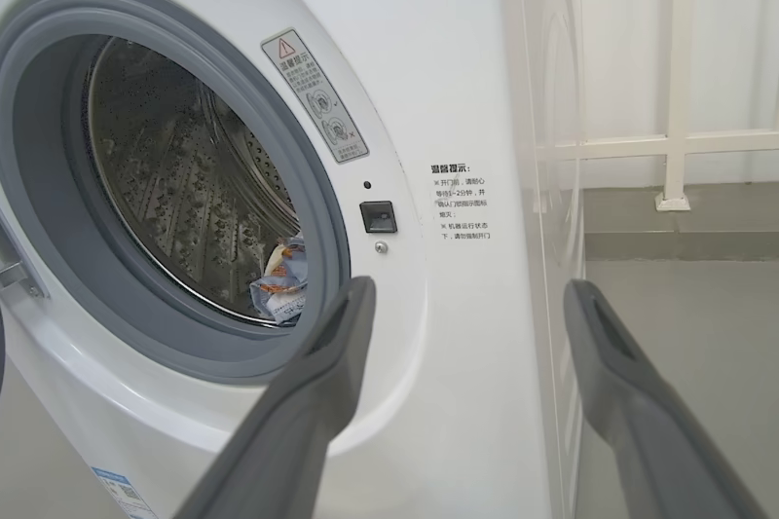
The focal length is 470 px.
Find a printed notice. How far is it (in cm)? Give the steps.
Pixel: (284, 47)
Opposite edges: (277, 35), (356, 157)
Apparent span = √((356 - 277)² + (157 - 35)²) = 145 px
Actual span ≈ 8.2 cm
Depth = focal length · actual span / apparent span = 470 · 8.2 / 145 = 26.6 cm
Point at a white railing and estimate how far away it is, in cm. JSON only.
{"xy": [683, 142], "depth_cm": 96.2}
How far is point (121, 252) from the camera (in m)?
0.472
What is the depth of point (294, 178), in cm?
30.6
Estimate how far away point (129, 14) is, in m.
0.286
